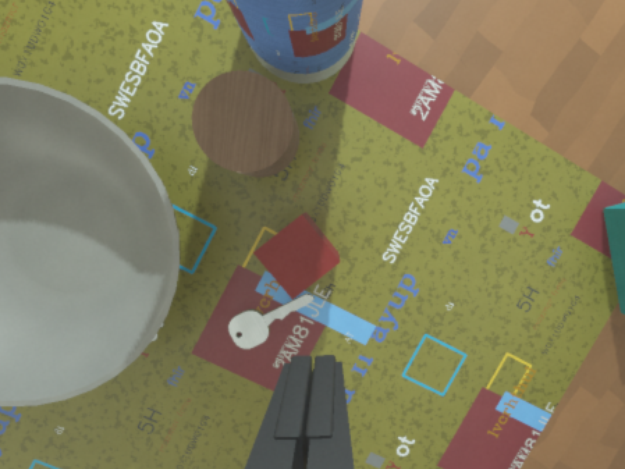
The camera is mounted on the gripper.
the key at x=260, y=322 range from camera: 213 millimetres.
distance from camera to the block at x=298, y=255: 177 millimetres.
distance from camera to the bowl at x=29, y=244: 216 millimetres.
